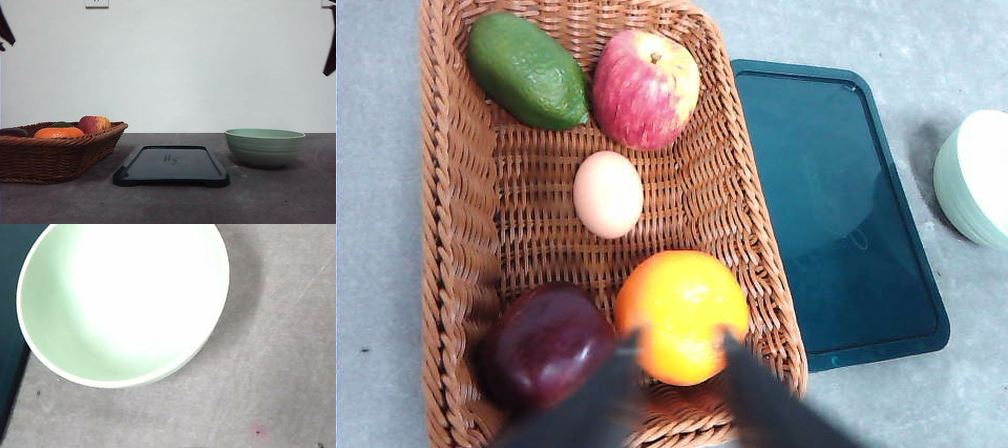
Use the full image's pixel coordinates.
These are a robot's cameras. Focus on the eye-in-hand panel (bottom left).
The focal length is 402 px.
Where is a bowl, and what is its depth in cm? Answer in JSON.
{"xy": [125, 287], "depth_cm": 31.5}
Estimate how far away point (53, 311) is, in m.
0.287
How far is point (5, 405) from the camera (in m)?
0.297
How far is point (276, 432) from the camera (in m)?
0.257
